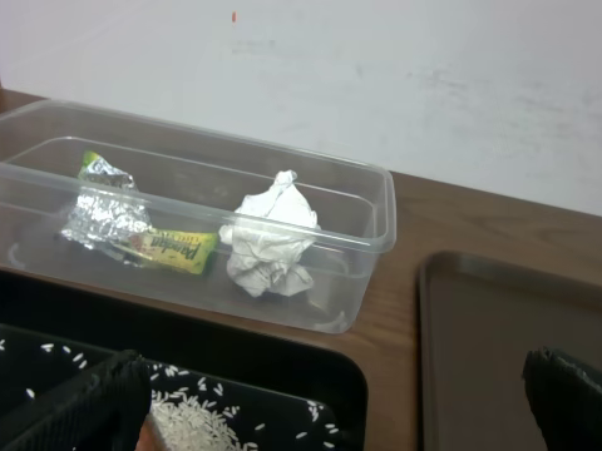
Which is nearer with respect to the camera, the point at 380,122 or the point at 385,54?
the point at 385,54

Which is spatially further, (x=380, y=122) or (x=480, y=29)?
(x=380, y=122)

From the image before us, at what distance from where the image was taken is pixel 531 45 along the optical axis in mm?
479

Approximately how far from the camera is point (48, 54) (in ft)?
1.980

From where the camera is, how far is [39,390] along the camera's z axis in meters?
0.254

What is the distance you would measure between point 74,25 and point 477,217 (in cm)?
60.0

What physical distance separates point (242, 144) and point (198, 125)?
277 millimetres

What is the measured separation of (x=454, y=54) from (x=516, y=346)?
0.364 m

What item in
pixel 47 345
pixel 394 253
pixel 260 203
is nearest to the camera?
pixel 47 345

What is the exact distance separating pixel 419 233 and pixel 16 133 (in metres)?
0.395

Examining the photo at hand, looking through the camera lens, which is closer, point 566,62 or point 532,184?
point 566,62

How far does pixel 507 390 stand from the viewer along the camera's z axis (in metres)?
0.293

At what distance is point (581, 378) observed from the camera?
73 millimetres

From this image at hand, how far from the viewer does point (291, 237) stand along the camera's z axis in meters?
0.265

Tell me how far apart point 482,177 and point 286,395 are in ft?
1.495

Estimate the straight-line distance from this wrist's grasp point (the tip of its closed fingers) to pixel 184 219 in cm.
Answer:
20.1

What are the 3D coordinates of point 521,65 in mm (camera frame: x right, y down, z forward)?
(280, -203, 493)

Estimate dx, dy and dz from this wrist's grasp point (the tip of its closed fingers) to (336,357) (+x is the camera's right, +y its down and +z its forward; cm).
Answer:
(1.5, 4.8, 15.7)

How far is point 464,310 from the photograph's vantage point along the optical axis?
1.195 feet

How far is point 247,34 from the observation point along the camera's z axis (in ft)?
1.762

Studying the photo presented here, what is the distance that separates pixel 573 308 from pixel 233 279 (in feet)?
1.102

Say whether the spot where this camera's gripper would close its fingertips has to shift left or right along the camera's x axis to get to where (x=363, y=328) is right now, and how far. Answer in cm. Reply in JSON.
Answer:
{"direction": "right", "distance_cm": 4.4}

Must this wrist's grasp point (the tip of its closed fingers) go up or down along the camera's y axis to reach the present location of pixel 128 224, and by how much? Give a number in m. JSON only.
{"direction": "up", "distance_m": 0.034}

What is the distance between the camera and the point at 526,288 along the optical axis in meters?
0.402

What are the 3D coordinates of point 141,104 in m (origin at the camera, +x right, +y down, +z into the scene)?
(-0.233, -0.178, 0.618)

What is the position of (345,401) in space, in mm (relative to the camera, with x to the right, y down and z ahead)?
(29, 112, 257)

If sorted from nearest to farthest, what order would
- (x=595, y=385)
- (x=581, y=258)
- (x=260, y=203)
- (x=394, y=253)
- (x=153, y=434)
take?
(x=595, y=385) → (x=153, y=434) → (x=260, y=203) → (x=394, y=253) → (x=581, y=258)
